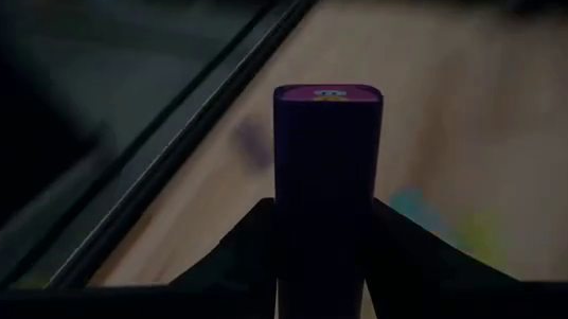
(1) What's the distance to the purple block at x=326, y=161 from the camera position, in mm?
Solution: Its depth is about 83 mm.
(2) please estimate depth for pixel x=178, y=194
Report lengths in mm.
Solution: 398 mm, roughly.
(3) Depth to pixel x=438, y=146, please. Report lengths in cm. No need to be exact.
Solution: 38 cm, roughly.
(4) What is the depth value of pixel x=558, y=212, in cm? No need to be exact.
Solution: I'd estimate 31 cm.
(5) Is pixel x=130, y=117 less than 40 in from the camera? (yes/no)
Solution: no
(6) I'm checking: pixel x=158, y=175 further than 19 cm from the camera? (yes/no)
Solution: yes
